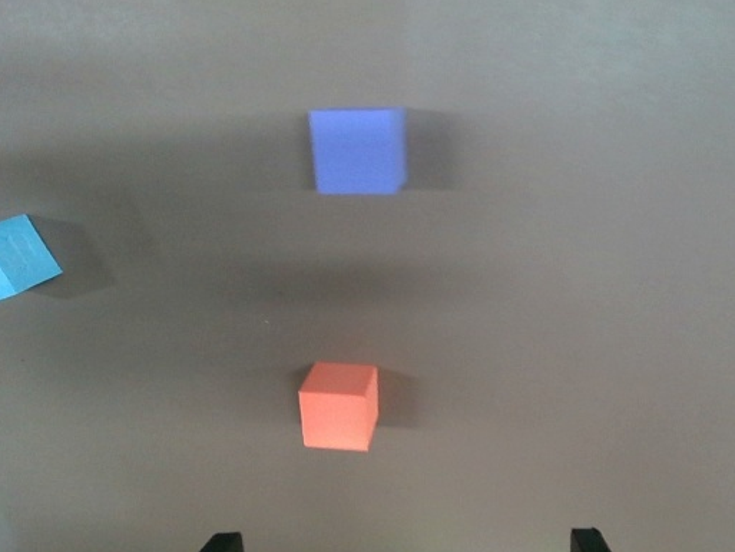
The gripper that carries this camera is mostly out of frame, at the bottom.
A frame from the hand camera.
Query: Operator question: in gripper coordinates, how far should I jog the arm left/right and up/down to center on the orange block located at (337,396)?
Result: 8.5 centimetres left / 3.4 centimetres down
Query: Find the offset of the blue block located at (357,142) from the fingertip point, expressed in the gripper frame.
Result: 5.1 centimetres left / 17.3 centimetres up / 26.4 centimetres forward
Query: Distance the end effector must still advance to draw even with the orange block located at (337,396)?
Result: around 34.6 centimetres
